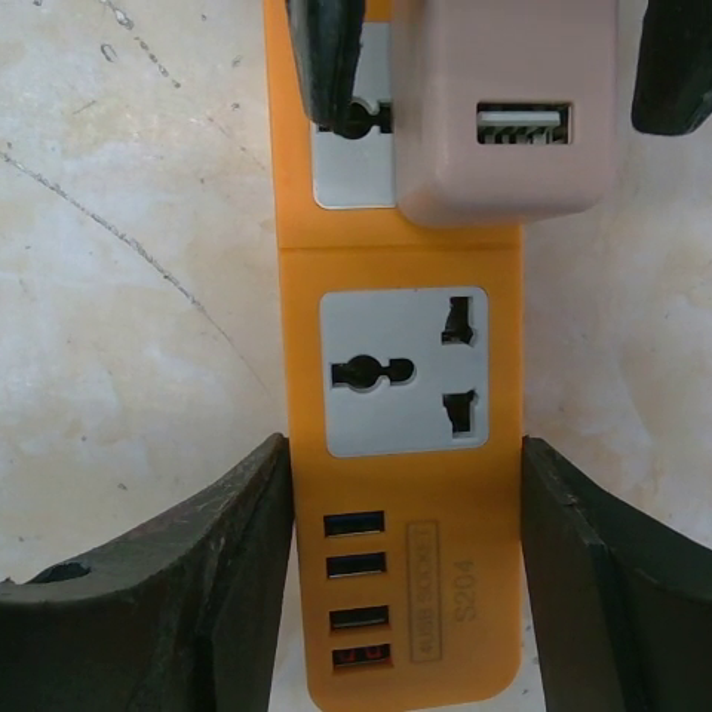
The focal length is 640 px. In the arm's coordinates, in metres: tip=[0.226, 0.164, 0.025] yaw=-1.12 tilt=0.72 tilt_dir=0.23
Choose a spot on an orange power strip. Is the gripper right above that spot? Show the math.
Orange power strip: pixel (405, 508)
Going straight down, the gripper lands at: (413, 448)
Error right in the image ≈ -0.005 m
Error up in the image ≈ -0.008 m
Image right, in the arm's axes = (cos(yaw), sin(yaw)) = (cos(-1.12), sin(-1.12)) = (0.436, -0.900)
Image up, in the arm's axes = (-sin(yaw), cos(yaw)) = (0.900, 0.436)
Move = error right · image right + error up · image up = -0.005 · (0.436, -0.900) + (-0.008) · (0.900, 0.436) = (-0.009, 0.001) m
Target = tip + move = (0.226, 0.164) + (-0.009, 0.001) = (0.217, 0.165) m
Distance to move = √((-0.009)² + 0.001²) = 0.009 m
Lined up (within 0.02 m)? 0.009 < 0.02, so yes
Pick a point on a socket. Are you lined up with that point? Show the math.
Socket: pixel (401, 334)
Going straight down, the gripper lands at: (413, 448)
Error right in the image ≈ -0.006 m
Error up in the image ≈ 0.029 m
Image right, in the arm's axes = (cos(yaw), sin(yaw)) = (cos(-1.12), sin(-1.12)) = (0.436, -0.900)
Image up, in the arm's axes = (-sin(yaw), cos(yaw)) = (0.900, 0.436)
Move = error right · image right + error up · image up = -0.006 · (0.436, -0.900) + 0.029 · (0.900, 0.436) = (0.023, 0.018) m
Target = tip + move = (0.226, 0.164) + (0.023, 0.018) = (0.249, 0.182) m
Distance to move = √(0.023² + 0.018²) = 0.029 m
Lined up (within 0.02 m)? 0.029 ≥ 0.02, so no
